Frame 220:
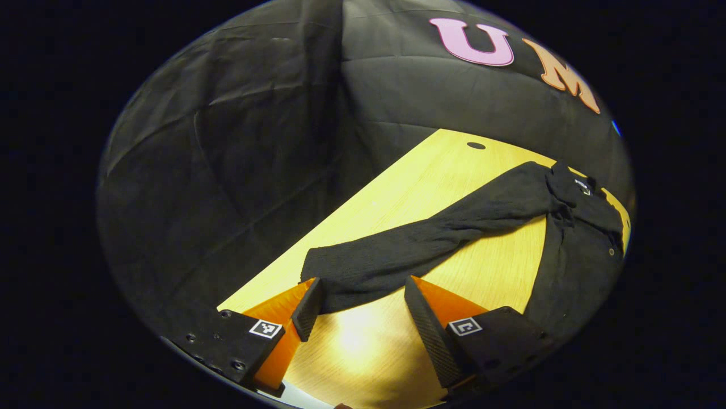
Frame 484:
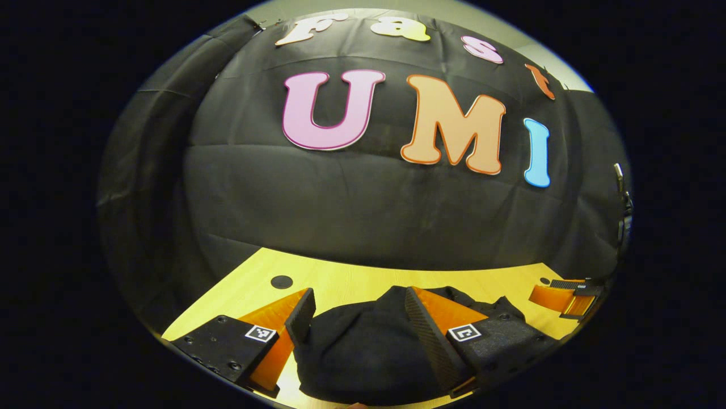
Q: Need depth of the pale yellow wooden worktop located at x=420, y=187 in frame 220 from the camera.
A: ~0.224 m
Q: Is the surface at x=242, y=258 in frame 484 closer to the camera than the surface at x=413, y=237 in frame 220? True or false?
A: False
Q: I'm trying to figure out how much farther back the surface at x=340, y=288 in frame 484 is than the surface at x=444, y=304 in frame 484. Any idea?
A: ~0.255 m
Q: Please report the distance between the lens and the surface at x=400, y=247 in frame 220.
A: ~0.148 m
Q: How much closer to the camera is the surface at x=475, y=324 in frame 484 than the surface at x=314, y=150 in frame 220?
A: 0.461 m
